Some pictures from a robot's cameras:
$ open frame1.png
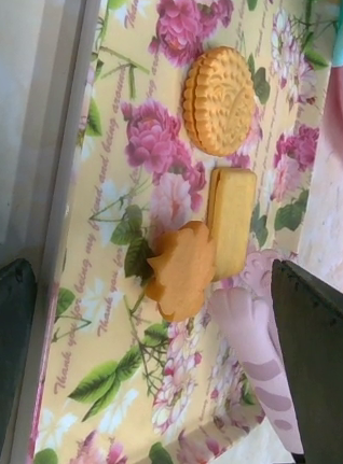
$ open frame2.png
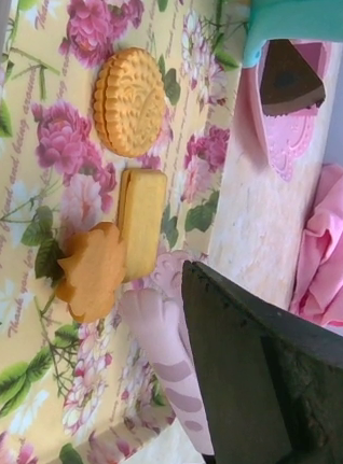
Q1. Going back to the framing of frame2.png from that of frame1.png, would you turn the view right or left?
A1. Right.

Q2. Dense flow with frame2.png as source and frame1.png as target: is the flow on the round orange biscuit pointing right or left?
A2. Right.

